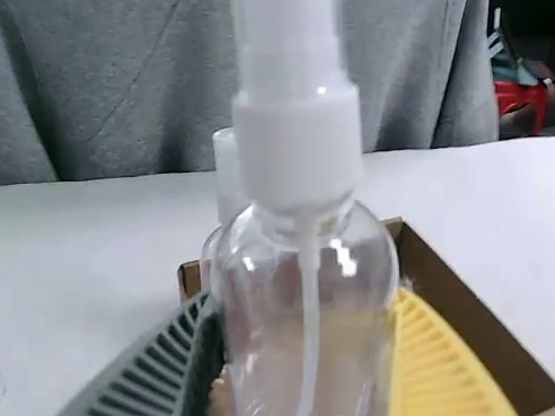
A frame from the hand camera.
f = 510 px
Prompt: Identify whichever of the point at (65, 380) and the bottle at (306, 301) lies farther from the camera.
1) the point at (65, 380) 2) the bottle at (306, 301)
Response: 1)

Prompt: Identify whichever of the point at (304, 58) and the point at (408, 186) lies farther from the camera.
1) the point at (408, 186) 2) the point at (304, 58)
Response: 1)

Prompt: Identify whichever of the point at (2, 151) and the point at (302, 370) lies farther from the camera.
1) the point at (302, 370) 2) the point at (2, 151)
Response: 2)

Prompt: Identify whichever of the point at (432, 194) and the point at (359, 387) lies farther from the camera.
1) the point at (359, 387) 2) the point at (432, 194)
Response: 2)

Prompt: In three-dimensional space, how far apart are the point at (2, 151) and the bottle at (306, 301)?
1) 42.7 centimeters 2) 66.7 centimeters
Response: 1)

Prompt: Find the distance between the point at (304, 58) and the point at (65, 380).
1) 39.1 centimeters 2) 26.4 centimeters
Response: 2)

